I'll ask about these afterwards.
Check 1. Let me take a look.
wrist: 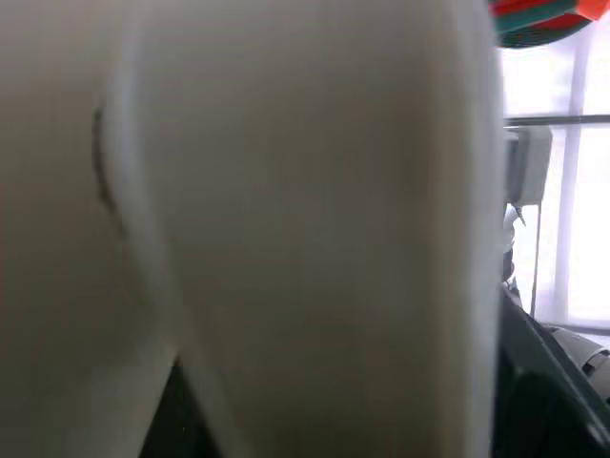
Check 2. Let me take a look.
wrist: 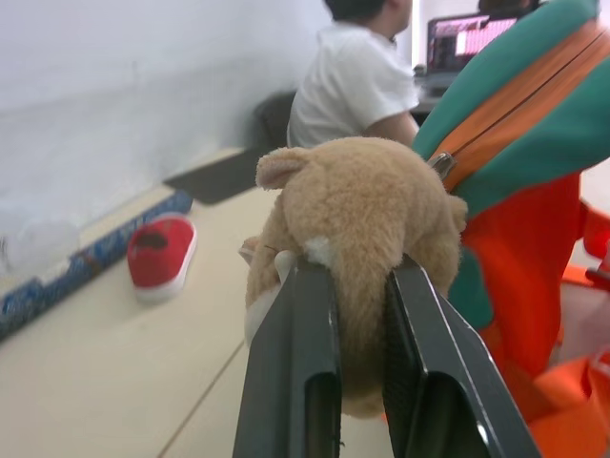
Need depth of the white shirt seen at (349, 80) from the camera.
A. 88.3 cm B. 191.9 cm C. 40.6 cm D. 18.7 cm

A.

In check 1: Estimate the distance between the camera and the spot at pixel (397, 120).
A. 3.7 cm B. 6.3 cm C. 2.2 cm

B.

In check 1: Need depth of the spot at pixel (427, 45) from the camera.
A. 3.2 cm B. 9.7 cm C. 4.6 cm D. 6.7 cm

D.

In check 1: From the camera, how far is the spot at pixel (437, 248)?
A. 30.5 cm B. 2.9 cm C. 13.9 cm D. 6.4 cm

D.

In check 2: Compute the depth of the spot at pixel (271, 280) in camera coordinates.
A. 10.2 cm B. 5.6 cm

A.

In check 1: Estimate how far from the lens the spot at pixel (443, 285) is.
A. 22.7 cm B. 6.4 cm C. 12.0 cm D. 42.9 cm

B.

